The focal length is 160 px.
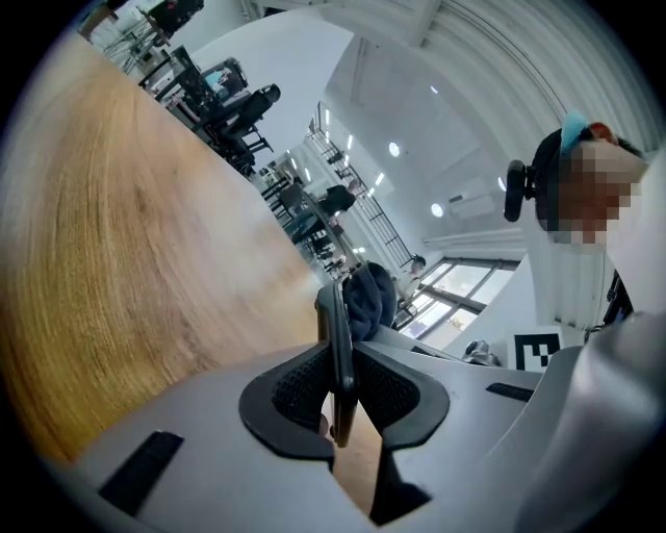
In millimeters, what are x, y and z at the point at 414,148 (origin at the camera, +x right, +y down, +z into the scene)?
(2623, -3960, 4303)

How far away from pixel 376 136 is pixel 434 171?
2557 mm

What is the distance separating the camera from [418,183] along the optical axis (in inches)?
202.44

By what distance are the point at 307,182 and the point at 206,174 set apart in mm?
6464

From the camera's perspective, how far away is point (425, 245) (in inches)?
243.13

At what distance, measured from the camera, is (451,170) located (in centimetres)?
377.7

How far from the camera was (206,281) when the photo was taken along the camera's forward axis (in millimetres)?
143

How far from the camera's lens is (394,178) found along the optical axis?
5619mm

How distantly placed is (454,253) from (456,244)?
16.73 inches

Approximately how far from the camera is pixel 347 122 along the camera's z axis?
5.034 metres

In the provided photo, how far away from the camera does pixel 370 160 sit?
554.5 centimetres

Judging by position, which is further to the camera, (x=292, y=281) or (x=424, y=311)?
(x=424, y=311)

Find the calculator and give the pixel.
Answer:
(339,334)

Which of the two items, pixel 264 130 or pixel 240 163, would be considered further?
pixel 264 130

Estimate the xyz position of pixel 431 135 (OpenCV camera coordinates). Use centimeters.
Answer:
(284.2, -391.0, 353.7)

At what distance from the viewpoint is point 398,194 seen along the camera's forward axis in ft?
19.383

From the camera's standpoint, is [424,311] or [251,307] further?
[424,311]

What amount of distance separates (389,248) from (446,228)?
2359 mm
